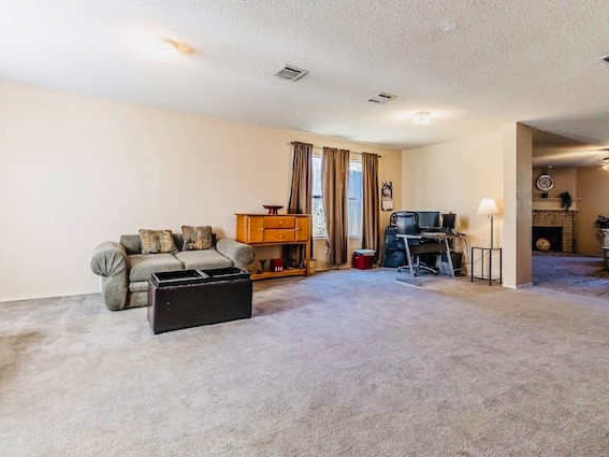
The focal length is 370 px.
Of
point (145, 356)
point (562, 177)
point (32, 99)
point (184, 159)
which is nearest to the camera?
point (145, 356)

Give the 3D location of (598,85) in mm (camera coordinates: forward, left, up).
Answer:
(3632, -2990, 1451)

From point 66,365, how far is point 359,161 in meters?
5.52

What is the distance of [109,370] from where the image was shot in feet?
8.02

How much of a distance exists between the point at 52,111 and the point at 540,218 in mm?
10939

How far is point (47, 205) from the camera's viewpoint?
4314 millimetres

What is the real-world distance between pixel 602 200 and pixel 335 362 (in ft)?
32.4

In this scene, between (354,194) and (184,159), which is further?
(354,194)

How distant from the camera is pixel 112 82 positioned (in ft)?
13.2

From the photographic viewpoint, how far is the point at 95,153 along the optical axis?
456 cm

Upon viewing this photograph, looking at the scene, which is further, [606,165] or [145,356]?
[606,165]

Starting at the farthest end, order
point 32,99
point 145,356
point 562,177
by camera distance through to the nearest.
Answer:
point 562,177, point 32,99, point 145,356

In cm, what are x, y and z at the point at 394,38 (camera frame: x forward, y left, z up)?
(289, -72, 151)

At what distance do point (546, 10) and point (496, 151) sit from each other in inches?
140

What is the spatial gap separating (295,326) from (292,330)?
0.11m

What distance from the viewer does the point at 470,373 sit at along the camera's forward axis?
2365mm

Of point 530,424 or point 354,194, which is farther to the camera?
point 354,194

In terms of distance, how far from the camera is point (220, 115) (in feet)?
17.0

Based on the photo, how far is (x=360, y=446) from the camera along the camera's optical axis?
170 cm

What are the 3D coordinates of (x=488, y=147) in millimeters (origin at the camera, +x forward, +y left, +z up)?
(5846, -2976, 1304)

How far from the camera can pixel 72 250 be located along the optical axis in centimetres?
446

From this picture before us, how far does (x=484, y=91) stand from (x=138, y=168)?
4.27 m

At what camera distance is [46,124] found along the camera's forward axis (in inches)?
169
